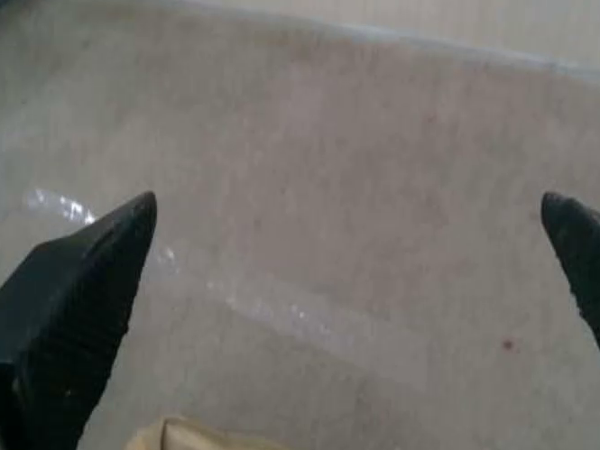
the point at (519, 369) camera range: 38.6 centimeters
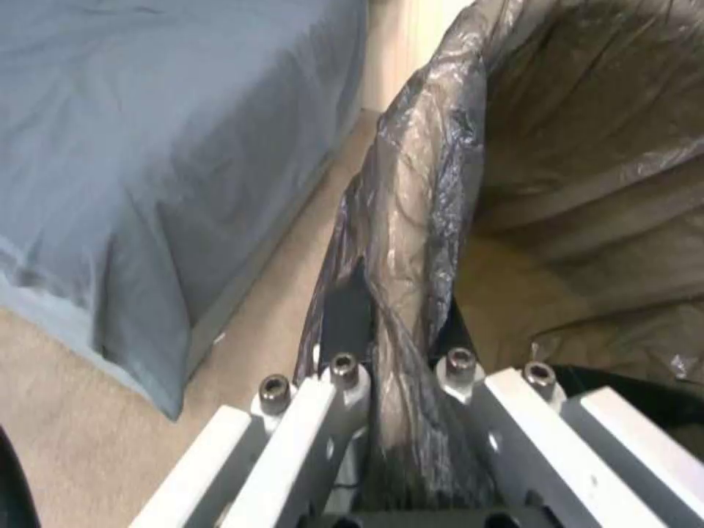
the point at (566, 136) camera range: 20.8 centimeters
